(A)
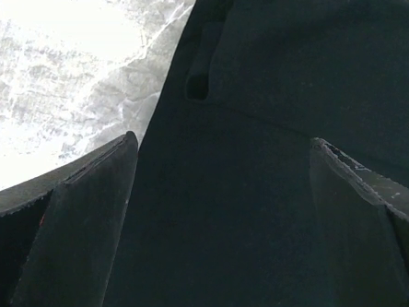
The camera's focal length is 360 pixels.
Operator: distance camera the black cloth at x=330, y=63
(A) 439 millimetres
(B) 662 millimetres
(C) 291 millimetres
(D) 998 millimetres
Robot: C
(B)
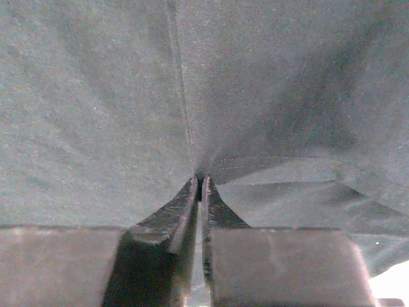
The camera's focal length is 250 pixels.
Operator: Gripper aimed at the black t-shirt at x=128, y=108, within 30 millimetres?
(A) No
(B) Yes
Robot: A
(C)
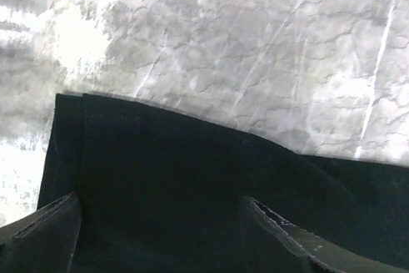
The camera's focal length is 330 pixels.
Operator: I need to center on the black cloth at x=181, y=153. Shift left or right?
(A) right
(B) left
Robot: A
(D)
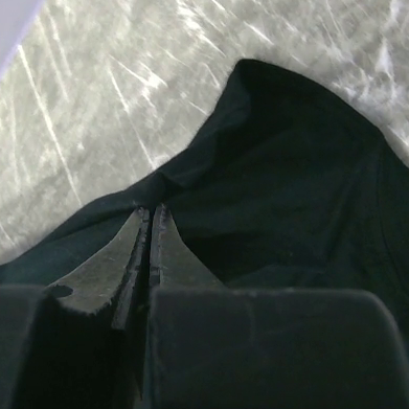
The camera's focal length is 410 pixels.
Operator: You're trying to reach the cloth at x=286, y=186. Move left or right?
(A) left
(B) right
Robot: B
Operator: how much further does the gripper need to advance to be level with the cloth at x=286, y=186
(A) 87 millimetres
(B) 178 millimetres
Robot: A
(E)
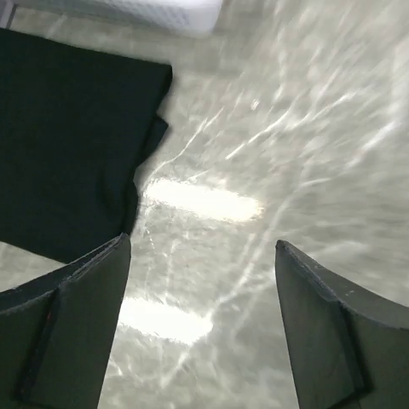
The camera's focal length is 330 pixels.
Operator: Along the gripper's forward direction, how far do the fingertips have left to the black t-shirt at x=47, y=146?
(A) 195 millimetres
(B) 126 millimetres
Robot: A
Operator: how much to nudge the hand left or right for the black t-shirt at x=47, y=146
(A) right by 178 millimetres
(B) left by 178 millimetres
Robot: B
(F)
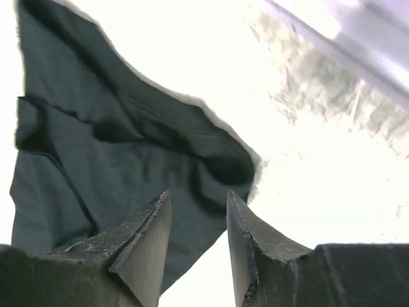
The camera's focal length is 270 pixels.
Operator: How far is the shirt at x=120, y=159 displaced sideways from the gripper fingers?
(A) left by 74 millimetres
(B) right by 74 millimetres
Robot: A
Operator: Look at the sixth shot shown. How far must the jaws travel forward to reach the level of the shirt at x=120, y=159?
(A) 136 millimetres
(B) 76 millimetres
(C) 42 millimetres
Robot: B
